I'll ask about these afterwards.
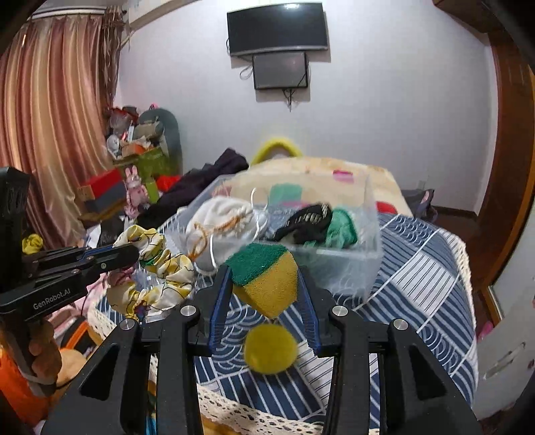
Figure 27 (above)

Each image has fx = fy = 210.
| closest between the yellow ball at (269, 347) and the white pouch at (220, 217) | the yellow ball |
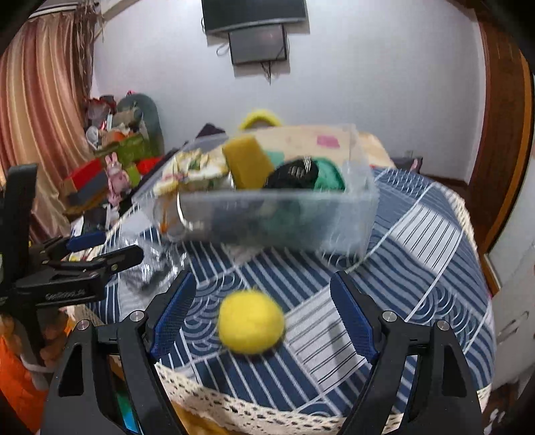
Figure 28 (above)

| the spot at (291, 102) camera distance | 135 centimetres |
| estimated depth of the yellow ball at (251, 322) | 12 centimetres |
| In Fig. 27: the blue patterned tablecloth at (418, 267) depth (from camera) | 20 centimetres |
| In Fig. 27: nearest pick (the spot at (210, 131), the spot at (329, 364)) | the spot at (329, 364) |
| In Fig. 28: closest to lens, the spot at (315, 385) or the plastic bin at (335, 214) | the spot at (315, 385) |
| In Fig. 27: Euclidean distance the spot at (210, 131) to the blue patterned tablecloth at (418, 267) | 176 centimetres |
